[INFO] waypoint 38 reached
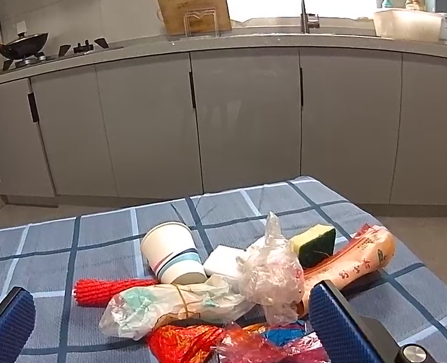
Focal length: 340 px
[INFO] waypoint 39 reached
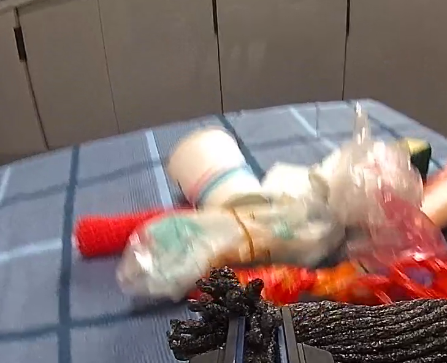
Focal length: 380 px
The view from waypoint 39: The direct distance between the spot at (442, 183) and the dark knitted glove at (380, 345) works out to 0.24 m.
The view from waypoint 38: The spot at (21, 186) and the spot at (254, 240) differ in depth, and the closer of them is the spot at (254, 240).
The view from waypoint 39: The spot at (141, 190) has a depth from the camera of 0.40 m.
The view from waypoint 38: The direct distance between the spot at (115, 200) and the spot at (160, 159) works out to 0.35 m.
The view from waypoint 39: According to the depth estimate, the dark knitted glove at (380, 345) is 0.11 m from the camera.
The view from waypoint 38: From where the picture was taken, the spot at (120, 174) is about 1.53 m away.
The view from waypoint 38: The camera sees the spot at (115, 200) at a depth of 1.61 m.
